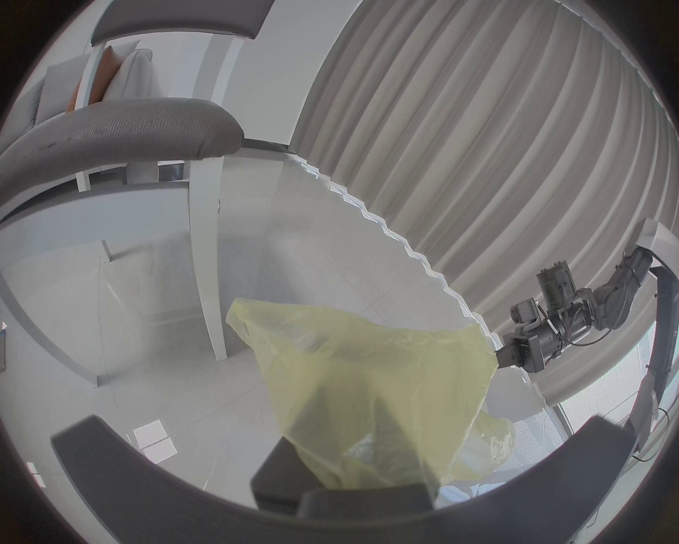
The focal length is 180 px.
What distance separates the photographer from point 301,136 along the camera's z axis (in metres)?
1.626

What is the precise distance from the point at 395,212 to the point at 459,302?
0.790 m

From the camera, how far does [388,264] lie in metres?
1.004

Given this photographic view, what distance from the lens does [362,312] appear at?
66.9cm

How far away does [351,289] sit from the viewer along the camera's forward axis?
0.727m

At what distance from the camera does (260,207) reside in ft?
2.793

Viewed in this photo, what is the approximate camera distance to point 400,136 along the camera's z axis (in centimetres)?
110.9

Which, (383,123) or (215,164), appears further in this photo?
(383,123)

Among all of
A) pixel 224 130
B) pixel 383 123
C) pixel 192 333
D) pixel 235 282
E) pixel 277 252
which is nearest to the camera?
pixel 224 130

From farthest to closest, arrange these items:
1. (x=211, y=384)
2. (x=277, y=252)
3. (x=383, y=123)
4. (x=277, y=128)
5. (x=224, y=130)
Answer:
(x=277, y=128) > (x=383, y=123) > (x=277, y=252) > (x=211, y=384) > (x=224, y=130)

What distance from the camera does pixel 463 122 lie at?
77.6 centimetres

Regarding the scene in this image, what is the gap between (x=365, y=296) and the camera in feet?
2.419

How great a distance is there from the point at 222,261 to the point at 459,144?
141.1 centimetres

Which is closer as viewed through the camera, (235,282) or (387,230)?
(235,282)

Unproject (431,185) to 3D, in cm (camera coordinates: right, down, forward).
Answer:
(61.0, -58.3, 106.8)

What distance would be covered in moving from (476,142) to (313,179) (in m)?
1.264

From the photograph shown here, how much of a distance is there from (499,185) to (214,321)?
1.359 metres

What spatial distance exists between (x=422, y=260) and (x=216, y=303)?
129.3 cm

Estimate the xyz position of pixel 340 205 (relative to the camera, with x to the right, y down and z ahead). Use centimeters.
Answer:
(0.8, -50.3, 131.1)

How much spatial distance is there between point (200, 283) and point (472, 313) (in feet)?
4.649

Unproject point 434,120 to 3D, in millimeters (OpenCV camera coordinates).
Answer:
(623, -1000, 900)

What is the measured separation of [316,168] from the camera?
163.9cm

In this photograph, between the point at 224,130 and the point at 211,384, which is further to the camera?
the point at 211,384
